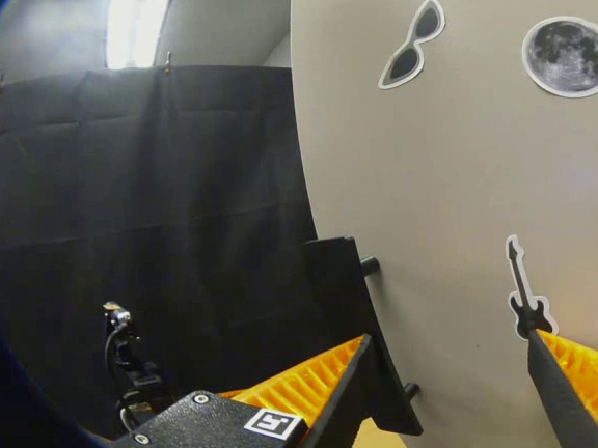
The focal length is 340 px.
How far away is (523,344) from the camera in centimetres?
12.2

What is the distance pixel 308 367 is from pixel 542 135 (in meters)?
0.143

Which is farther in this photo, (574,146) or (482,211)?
(482,211)

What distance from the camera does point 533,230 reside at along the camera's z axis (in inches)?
4.35

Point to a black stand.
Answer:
(130,365)

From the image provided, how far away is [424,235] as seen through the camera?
0.518ft

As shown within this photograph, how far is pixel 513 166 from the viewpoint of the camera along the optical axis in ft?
0.370

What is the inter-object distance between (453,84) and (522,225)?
0.081 m

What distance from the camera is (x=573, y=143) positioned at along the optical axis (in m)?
0.089

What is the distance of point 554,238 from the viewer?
0.103m

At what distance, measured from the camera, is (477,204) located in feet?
0.427

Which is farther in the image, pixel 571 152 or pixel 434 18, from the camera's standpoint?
pixel 434 18

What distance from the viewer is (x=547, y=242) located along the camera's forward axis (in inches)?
4.17

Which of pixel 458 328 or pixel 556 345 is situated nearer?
pixel 556 345

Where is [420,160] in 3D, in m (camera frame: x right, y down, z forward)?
(0.059, -0.035, 0.151)

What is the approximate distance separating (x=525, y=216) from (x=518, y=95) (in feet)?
0.194

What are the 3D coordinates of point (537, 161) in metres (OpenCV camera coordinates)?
(0.092, -0.028, 0.104)

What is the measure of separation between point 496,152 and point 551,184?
29mm
